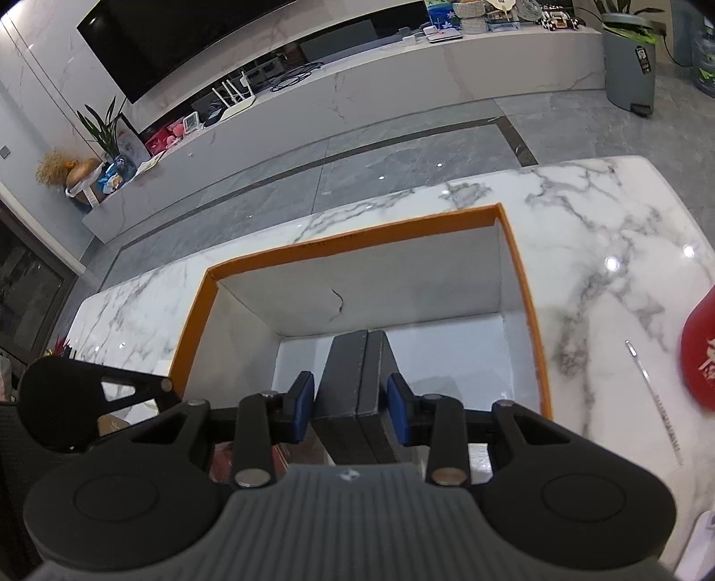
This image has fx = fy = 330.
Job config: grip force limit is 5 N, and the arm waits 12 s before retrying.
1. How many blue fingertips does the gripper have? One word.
Two
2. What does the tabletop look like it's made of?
It looks like white marble or a marble-look slab with grey veining.
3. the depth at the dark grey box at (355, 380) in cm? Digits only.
12.8
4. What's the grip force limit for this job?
5 N
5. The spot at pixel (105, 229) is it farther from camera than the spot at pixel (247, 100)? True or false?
True.
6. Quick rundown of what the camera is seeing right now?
A black gripper with blue fingertips is reaching over a marble-patterned table and closing around a dark block-shaped item. Beneath it is an open, white-lined container with an orange-brown rim. Behind the table there's a grey tiled floor and a long, low ledge with plants and assorted items on it.
